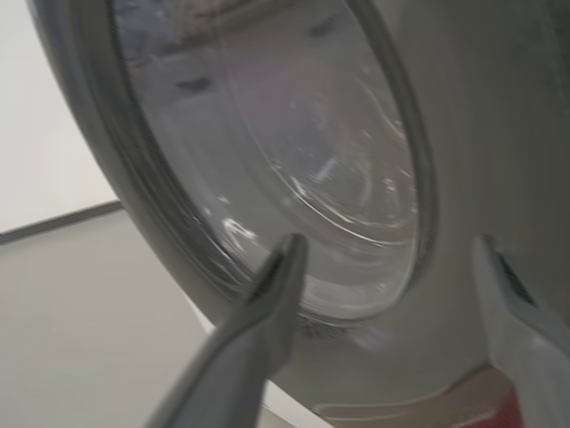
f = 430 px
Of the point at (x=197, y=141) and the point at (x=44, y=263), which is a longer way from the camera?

The point at (x=44, y=263).

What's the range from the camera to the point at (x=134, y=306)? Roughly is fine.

1.1 m.

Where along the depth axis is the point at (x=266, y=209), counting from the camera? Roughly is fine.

0.4 m.

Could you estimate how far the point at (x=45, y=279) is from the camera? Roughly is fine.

1.4 m.

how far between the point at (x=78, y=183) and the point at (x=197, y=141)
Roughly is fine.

1.2 m.

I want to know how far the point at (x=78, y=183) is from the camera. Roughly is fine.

1.4 m.

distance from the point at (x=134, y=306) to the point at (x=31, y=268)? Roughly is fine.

0.6 m.

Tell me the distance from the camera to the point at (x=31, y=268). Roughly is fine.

1.5 m.

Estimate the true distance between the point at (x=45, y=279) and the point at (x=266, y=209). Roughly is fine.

1.2 m.

